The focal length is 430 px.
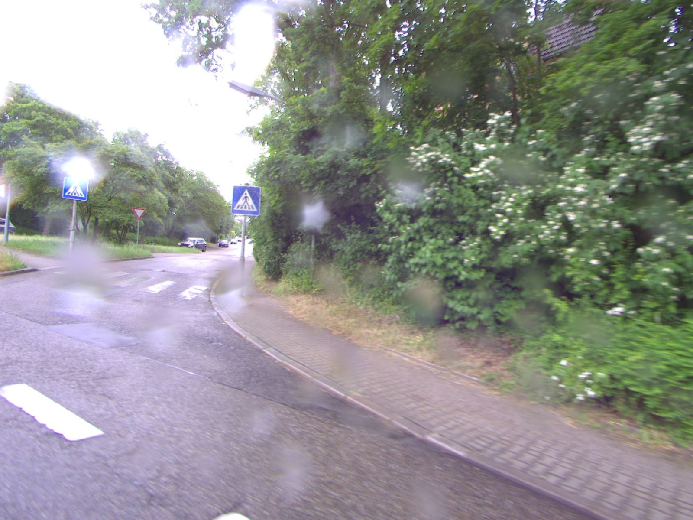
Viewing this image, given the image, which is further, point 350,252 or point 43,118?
point 43,118

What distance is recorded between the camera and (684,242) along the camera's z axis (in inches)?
174

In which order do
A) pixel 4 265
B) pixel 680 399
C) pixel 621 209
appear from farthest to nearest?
pixel 4 265 > pixel 621 209 > pixel 680 399

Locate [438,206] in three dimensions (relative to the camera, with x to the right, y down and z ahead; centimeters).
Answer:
(147, -82, 675)

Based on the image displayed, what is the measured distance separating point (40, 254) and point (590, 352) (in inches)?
876

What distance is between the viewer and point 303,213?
1462cm

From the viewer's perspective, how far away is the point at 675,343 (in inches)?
169

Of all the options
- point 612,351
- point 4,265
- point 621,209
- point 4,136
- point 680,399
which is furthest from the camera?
point 4,136

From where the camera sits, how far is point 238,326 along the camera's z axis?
8.38 meters

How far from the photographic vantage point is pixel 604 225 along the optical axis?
477 cm

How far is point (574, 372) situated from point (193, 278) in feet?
52.8

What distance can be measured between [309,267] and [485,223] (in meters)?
7.15

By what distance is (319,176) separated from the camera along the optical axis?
9.78 meters

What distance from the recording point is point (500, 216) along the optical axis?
248 inches

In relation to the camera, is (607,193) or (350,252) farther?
(350,252)

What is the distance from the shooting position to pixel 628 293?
4.75m

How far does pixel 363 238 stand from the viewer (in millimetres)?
10493

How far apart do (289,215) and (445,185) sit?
7631 mm

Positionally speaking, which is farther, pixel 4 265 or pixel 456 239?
pixel 4 265

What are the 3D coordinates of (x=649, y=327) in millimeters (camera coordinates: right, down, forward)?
(3275, 704, 4390)

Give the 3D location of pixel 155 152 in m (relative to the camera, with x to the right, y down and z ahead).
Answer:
(-22.69, -12.31, 53.20)

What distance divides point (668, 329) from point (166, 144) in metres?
57.1

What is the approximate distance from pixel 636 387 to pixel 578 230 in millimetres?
1689
